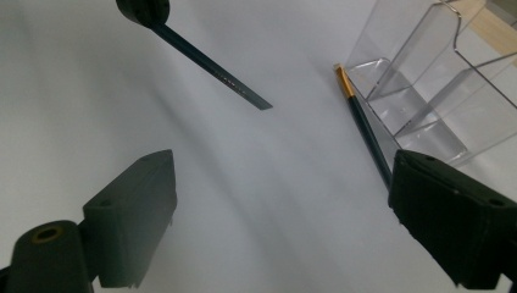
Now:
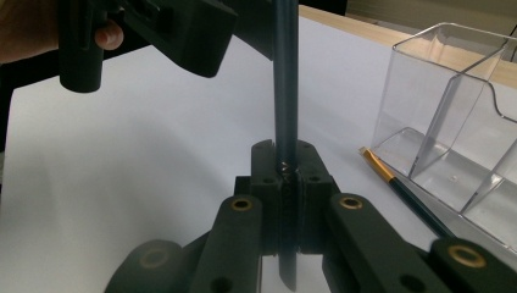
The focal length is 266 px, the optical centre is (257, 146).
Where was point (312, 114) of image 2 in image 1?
[304, 21]
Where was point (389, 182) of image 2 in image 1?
[348, 99]
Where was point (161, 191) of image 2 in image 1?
[139, 54]
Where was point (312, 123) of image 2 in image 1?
[301, 30]
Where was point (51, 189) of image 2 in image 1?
[23, 23]
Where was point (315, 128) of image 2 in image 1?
[302, 35]
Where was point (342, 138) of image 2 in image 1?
[323, 51]
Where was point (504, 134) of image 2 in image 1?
[450, 70]
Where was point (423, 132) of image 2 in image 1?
[392, 58]
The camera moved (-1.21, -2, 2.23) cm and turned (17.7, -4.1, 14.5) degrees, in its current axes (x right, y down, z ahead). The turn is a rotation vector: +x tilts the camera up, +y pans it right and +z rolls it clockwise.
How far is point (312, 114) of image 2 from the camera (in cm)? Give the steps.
Match in image 1: (304, 21)
Lens distortion: small
Without the rotation = (304, 21) rotated by (-17.7, 4.1, -14.5) degrees = (298, 100)
Disparity in x = 298 - 312 = -14 px
Pixels from centre = 298 - 257 = 41 px
Depth = (focal length · move right - pixels from centre · move ahead) / disparity = (266 · (-1.21) - 41 · 2.23) / (-14) = (-321.86 - 91.43) / (-14) = -413.29 / (-14) = 29.5 cm
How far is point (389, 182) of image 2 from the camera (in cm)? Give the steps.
Match in image 1: (348, 99)
Lens distortion: small
Without the rotation = (348, 99) rotated by (-17.7, 4.1, -14.5) degrees = (363, 157)
Disparity in x = 363 - 389 = -26 px
Pixels from centre = 363 - 257 = 106 px
Depth = (focal length · move right - pixels from centre · move ahead) / disparity = (266 · (-1.21) - 106 · 2.23) / (-26) = (-321.86 - 236.38) / (-26) = -558.24 / (-26) = 21.5 cm
